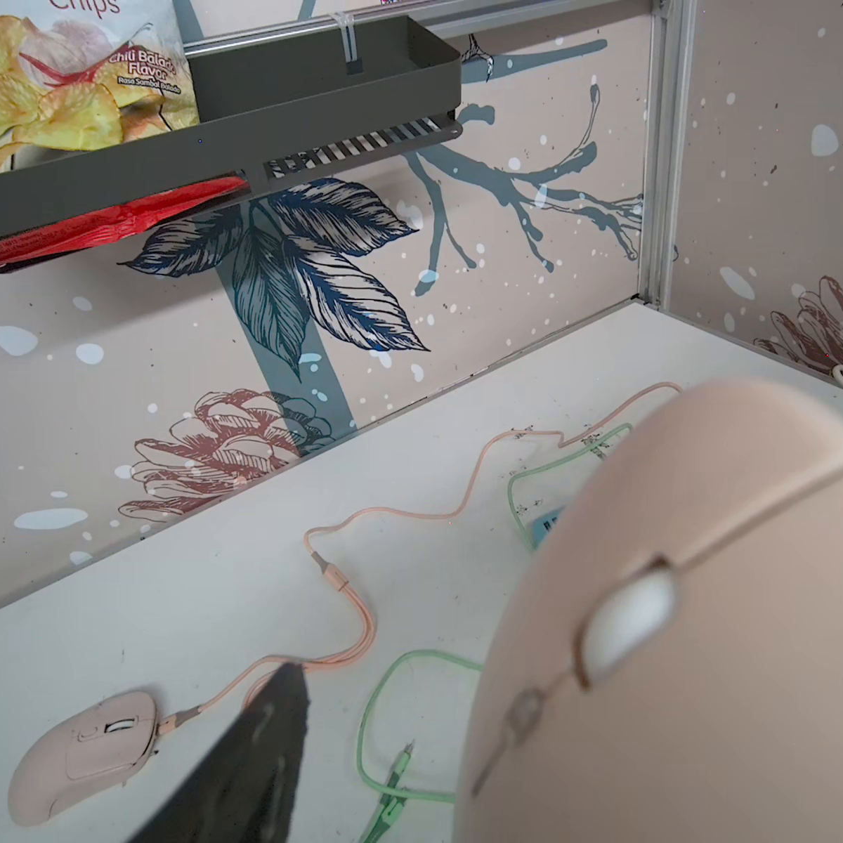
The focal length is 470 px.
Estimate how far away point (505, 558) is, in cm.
46.6
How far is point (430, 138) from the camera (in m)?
0.44
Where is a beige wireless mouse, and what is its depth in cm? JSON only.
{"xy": [90, 753], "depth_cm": 35.6}
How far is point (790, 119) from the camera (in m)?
0.57
